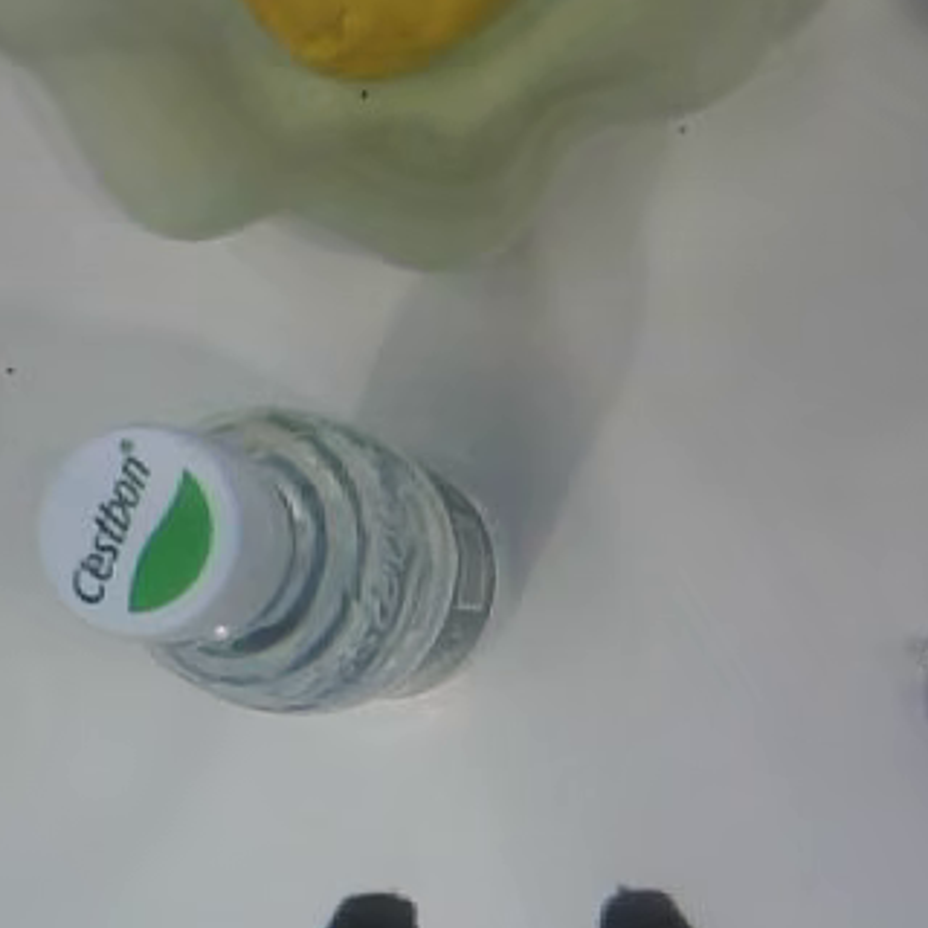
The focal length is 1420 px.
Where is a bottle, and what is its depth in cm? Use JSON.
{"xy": [291, 566], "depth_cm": 22.2}
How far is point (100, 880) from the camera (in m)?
0.40
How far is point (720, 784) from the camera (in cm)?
36.6
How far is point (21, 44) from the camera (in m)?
0.34
